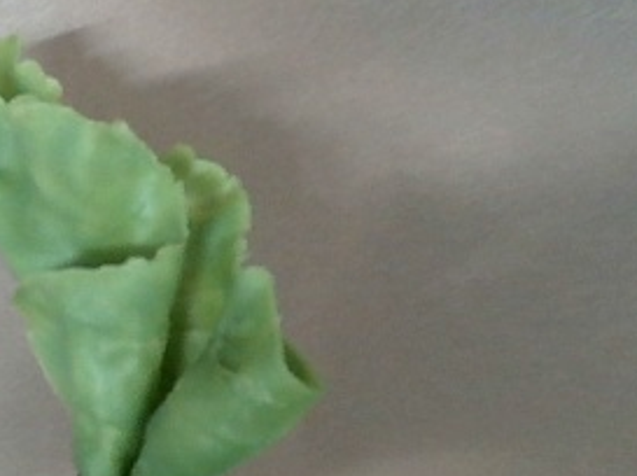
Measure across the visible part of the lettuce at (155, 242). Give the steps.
True size: about 3.7 cm
Edge pixels: (15, 296), (248, 207)
Size in the image = sqrt((248 - 15)^2 + (296 - 207)^2) = 249 px
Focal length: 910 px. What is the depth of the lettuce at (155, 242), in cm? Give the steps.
Depth = focal length * true size / size in the image = 910 * 3.7 / 249 = 13.5 cm
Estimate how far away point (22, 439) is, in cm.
19.6
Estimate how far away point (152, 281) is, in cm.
12.5
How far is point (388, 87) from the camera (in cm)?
18.3
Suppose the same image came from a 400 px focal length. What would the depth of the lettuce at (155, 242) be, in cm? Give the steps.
Depth = focal length * true size / size in the image = 400 * 3.7 / 249 = 5.9 cm
